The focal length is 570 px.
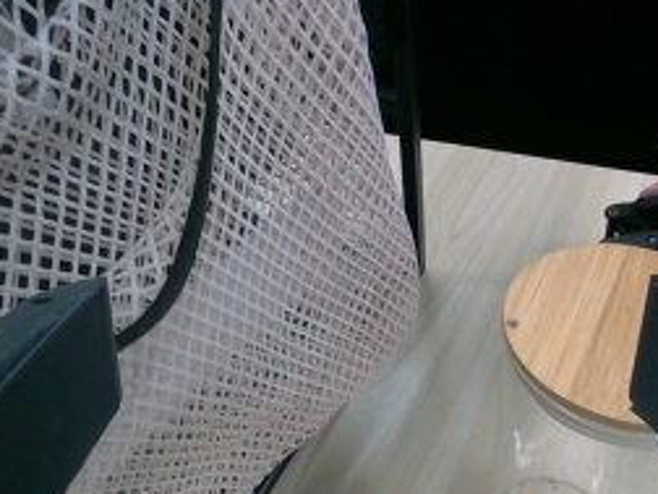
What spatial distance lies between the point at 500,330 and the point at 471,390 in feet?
0.167

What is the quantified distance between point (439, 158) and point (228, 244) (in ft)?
1.180

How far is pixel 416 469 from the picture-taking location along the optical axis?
1.009 ft

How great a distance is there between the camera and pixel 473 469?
303 mm

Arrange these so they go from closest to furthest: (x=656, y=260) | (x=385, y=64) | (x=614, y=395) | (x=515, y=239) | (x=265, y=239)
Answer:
(x=614, y=395), (x=656, y=260), (x=265, y=239), (x=385, y=64), (x=515, y=239)

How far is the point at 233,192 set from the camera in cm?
19.6

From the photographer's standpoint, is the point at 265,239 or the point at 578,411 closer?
the point at 578,411

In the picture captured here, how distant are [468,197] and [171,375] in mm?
339

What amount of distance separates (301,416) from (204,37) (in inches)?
6.87

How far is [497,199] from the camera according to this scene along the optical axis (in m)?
0.468

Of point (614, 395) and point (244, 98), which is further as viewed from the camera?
point (244, 98)

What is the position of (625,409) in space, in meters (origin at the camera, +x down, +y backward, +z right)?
(0.041, -0.143, 0.076)

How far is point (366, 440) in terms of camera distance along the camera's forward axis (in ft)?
1.065

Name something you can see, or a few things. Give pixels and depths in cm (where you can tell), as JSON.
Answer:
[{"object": "mesh bag", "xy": [37, 192]}, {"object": "lid", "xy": [578, 335], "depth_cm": 16.2}]

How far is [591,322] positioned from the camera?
165 millimetres

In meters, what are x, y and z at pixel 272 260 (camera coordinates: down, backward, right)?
(0.005, -0.218, -0.022)

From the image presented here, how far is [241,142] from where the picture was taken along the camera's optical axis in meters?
0.192

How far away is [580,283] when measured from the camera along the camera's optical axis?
0.580ft
